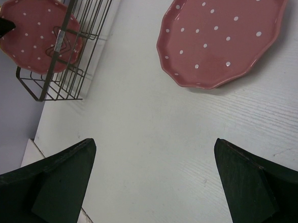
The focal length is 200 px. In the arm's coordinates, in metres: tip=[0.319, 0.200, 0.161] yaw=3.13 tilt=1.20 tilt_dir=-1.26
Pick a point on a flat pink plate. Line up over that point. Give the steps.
Flat pink plate: at (224, 37)
Going straight down, the gripper lands at: (230, 150)
Error right in the picture ≈ 0.009 m, after correcting for the viewing angle (in raw pixels, the point is left of the landing spot)
Error up in the picture ≈ 0.161 m
Picture right, in the arm's axes = (cos(yaw), sin(yaw)) = (cos(3.13), sin(3.13)) = (-1.000, 0.012)
Picture up, in the arm's axes = (-sin(yaw), cos(yaw)) = (-0.012, -1.000)
Move = error right × picture right + error up × picture up = 0.009 × (-1.000, 0.012) + 0.161 × (-0.012, -1.000) = (-0.011, -0.161) m
New position = tip + move = (0.319, 0.200) + (-0.011, -0.161) = (0.308, 0.039) m
Length of the move = √((-0.011)² + (-0.161)²) = 0.161 m
Lined up before moving (within 0.02 m)? 0.161 ≥ 0.02, so no
